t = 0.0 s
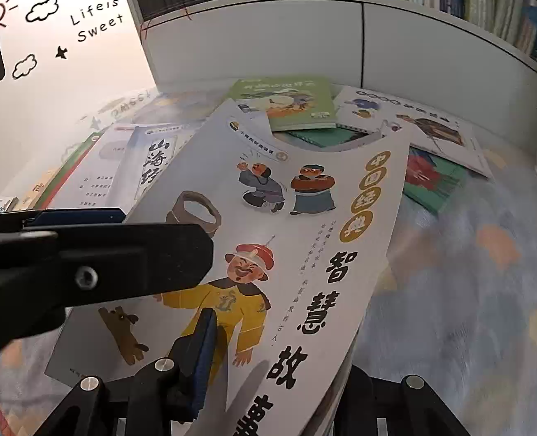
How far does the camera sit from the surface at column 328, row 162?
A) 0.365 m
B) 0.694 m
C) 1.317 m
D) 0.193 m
D)
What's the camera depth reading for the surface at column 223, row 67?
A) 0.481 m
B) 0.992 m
A)
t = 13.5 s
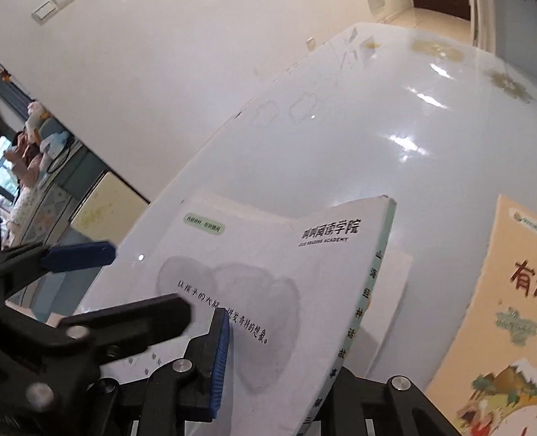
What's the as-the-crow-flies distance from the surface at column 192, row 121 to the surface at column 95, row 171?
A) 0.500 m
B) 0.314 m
A)
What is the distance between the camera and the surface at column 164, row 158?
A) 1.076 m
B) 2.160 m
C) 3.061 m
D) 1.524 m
A)
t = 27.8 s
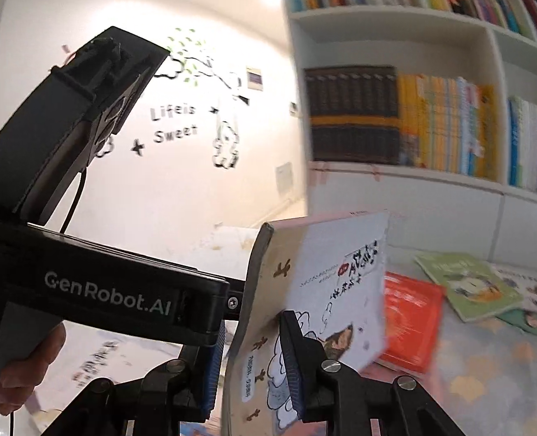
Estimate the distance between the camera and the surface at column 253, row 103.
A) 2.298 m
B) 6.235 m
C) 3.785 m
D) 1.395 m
A)
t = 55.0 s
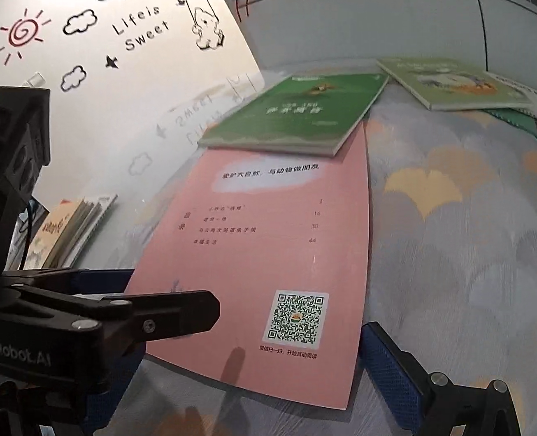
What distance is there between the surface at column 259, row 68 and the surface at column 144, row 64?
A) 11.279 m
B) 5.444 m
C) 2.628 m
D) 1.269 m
D)
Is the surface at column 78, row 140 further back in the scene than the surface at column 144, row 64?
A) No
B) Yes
A)
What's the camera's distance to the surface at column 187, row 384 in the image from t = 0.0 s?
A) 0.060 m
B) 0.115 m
A)
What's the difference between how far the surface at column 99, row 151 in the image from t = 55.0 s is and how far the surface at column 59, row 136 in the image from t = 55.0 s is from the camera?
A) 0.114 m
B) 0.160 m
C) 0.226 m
C)
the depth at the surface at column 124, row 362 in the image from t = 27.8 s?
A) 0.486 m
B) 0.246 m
B)
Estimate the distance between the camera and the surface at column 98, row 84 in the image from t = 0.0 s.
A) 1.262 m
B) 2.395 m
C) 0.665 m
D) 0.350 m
A)
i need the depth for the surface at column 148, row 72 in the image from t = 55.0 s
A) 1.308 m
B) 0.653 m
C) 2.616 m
A)
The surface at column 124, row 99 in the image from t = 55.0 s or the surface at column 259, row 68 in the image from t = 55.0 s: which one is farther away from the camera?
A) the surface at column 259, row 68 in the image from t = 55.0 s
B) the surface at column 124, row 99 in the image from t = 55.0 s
B)
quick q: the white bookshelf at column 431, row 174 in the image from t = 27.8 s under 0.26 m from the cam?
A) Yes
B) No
B)
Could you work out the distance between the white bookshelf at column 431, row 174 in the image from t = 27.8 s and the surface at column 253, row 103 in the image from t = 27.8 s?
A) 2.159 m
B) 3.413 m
A)
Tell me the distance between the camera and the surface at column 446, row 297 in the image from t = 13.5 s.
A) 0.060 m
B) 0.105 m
B)
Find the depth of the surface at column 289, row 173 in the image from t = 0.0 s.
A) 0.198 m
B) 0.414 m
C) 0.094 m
A)
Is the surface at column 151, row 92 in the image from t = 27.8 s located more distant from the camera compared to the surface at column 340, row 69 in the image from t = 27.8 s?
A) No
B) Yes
B)
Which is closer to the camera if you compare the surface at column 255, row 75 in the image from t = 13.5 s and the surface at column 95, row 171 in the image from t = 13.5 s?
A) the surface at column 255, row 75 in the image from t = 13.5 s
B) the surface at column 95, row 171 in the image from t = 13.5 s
B)
